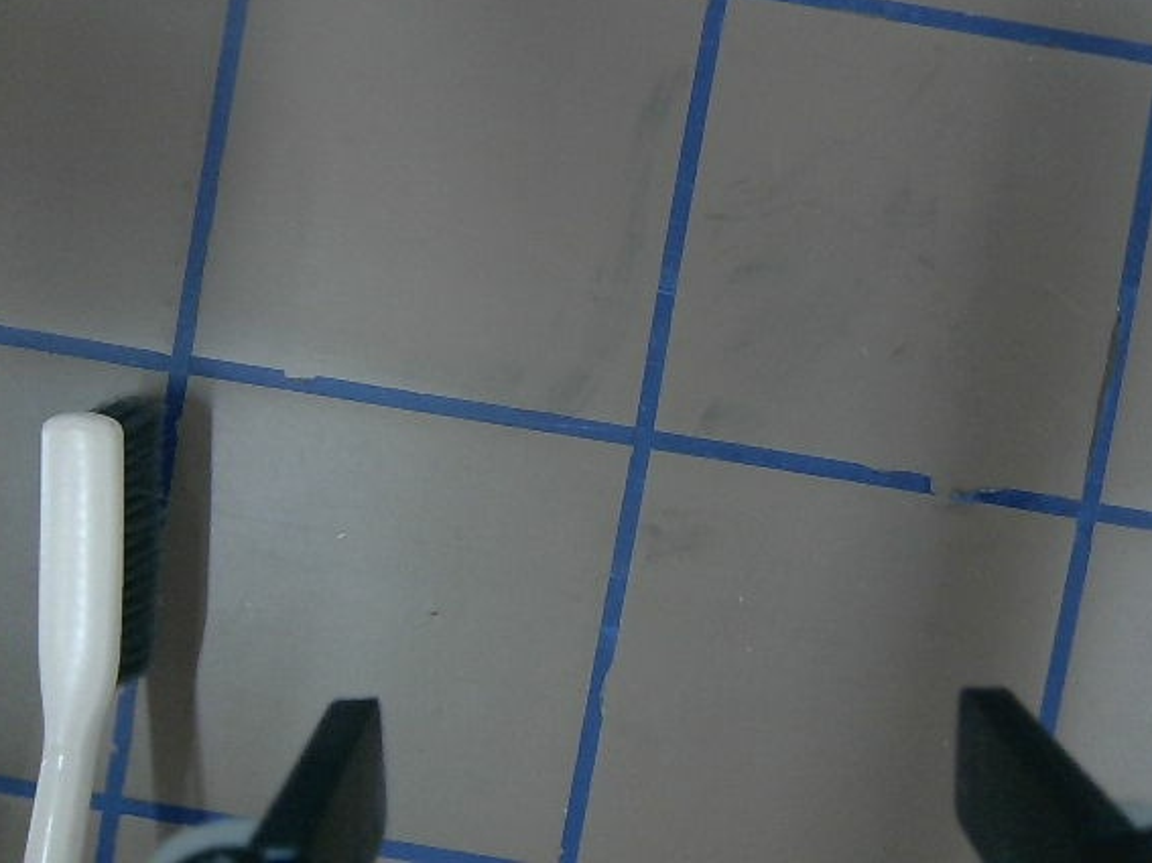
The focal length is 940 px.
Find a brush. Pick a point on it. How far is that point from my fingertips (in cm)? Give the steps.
Where the fingertips would meet: pixel (668, 722), depth ≈ 16.0 cm
Brush: pixel (102, 455), depth ≈ 43.5 cm
Ahead = object depth − fingertip depth = 43.5 − 16.0 = 27.5 cm
Right of the fingertips ≈ -24.4 cm
Down from the fingertips ≈ -2.0 cm
Total distance = √(ahead² + right² + down²) = √(27.5² + (-24.4)² + (-2.0)²) = 36.8 cm
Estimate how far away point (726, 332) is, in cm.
48.9
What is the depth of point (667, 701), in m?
0.50
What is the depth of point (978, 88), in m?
0.48
